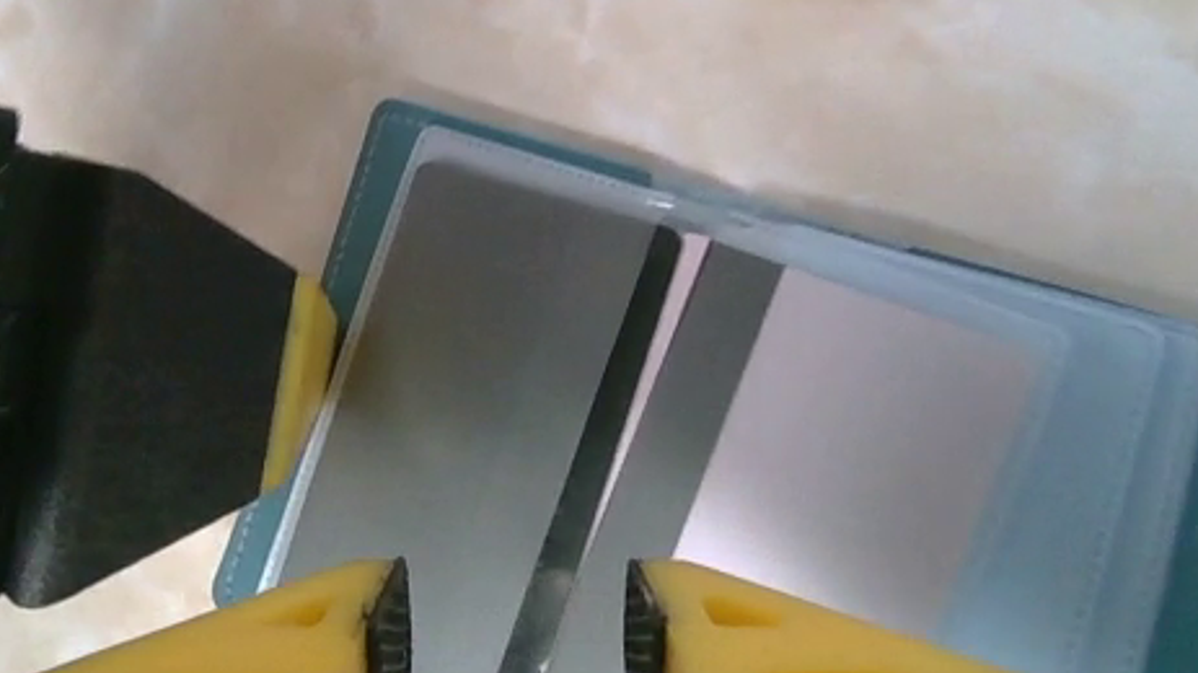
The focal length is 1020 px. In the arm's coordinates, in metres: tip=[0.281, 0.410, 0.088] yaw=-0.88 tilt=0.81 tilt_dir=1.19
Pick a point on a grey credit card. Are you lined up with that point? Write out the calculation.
Grey credit card: at (464, 394)
Going straight down, the gripper lands at: (734, 553)
Error right in the image: about -0.047 m
Error up in the image: about 0.026 m
Image right, in the arm's axes = (cos(yaw), sin(yaw)) = (cos(-0.88), sin(-0.88)) = (0.637, -0.771)
Image up, in the arm's axes = (-sin(yaw), cos(yaw)) = (0.771, 0.637)
Move = error right * image right + error up * image up = -0.047 * (0.637, -0.771) + 0.026 * (0.771, 0.637) = (-0.010, 0.053) m
New position = tip + move = (0.281, 0.410) + (-0.010, 0.053) = (0.271, 0.463) m
Length of the move = sqrt((-0.010)^2 + 0.053^2) = 0.054 m
Lined up (within 0.02 m)? 0.054 >= 0.02, so no
